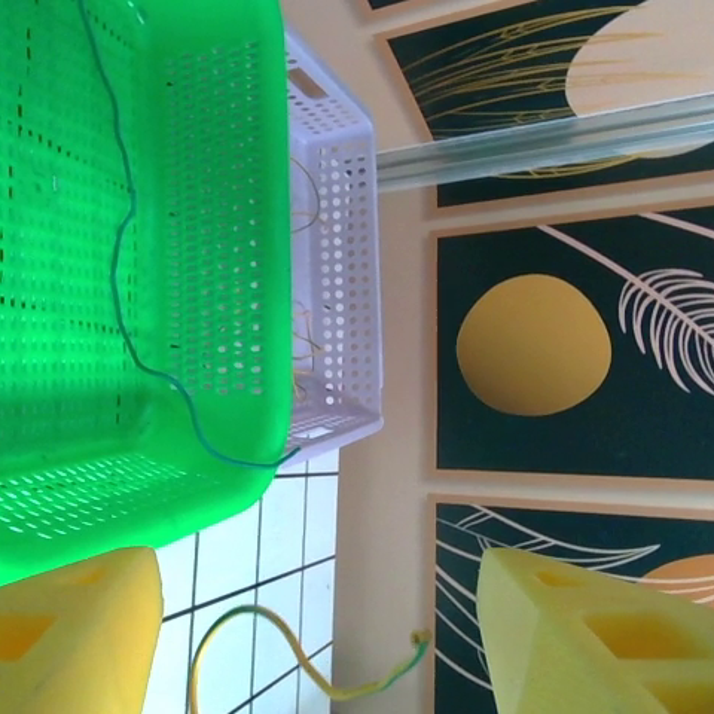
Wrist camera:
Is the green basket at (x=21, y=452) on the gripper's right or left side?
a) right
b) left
b
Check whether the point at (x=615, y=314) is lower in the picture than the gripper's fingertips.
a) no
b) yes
a
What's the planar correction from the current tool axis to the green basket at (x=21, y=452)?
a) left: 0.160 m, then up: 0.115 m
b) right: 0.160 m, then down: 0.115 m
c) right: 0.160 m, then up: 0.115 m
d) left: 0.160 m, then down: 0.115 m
d
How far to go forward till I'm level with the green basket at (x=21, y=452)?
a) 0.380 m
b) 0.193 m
b
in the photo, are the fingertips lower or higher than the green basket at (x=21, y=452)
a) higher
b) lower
b
